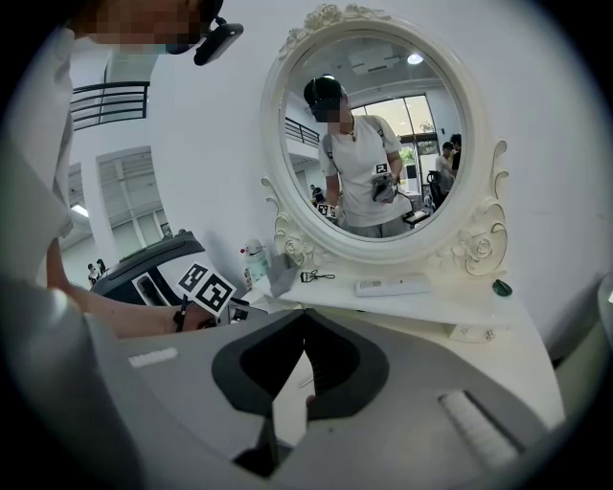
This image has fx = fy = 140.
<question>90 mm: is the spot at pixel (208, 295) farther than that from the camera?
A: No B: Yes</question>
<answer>B</answer>
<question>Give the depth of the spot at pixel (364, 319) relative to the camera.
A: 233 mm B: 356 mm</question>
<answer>B</answer>
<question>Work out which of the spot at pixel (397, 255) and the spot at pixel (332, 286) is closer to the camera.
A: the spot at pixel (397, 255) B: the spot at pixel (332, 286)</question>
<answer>A</answer>
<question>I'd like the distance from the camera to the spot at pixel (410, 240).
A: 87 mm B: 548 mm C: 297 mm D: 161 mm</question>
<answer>C</answer>
